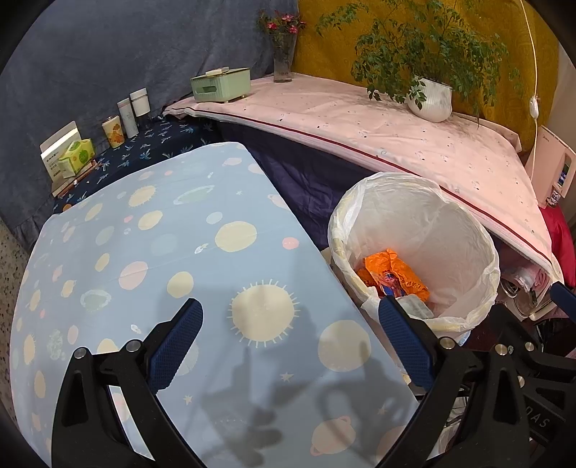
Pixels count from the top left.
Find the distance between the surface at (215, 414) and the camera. 13.5 cm
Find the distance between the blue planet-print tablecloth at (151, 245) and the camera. 26.9 cm
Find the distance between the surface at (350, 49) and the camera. 73.4 cm
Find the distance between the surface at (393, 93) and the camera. 53.6 cm
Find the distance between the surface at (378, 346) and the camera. 17.4 cm
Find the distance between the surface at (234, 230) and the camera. 28.1 cm
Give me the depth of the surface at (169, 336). 7.3 cm
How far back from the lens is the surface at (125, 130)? 71.6 cm
